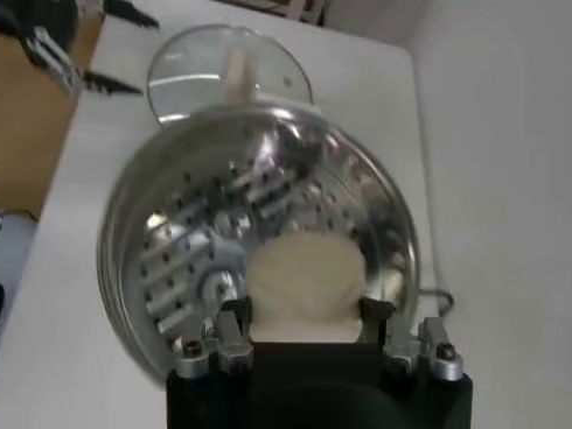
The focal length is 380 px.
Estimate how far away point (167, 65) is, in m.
0.665
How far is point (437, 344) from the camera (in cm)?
15.5
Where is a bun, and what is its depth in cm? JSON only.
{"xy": [301, 283], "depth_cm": 23.0}
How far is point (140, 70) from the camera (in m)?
0.653
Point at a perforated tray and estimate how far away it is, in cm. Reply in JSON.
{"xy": [185, 252], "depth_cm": 37.1}
